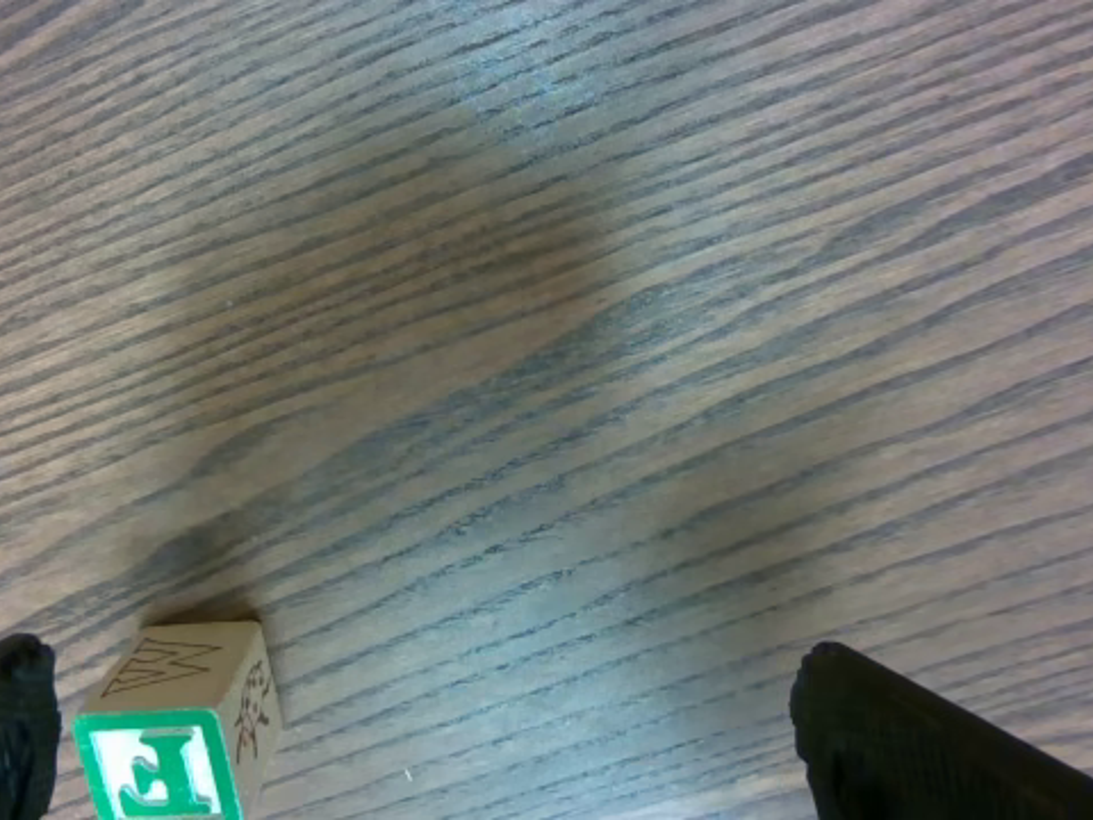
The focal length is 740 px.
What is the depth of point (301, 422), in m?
0.155
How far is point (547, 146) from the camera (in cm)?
13.8
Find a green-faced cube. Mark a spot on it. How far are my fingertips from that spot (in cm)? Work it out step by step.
Where the fingertips would meet: pixel (440, 678), depth ~ 9.5 cm
Green-faced cube: pixel (178, 725), depth ~ 14.0 cm
Ahead = object depth - fingertip depth = 14.0 - 9.5 = 4.5 cm
Right of the fingertips ~ -5.0 cm
Down from the fingertips ~ 2.6 cm
Straight-line distance = sqrt(ahead**2 + right**2 + down**2) = sqrt(4.5**2 + (-5.0)**2 + 2.6**2) = 7.2 cm
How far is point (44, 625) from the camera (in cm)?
17.3
